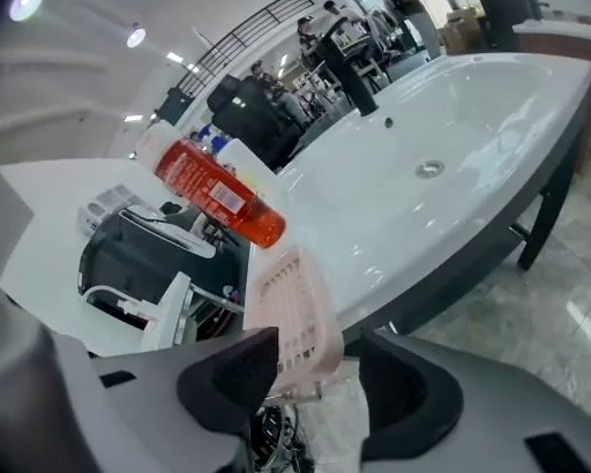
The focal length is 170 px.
Euclidean distance the surface at (164,239) to the surface at (244,357):
1340 mm
distance camera to the surface at (191,298):
626 mm
the surface at (279,112) or the surface at (244,357) in front:
the surface at (244,357)
the surface at (234,112) camera depth:
1237 mm
camera depth of the surface at (164,239):
1076 mm
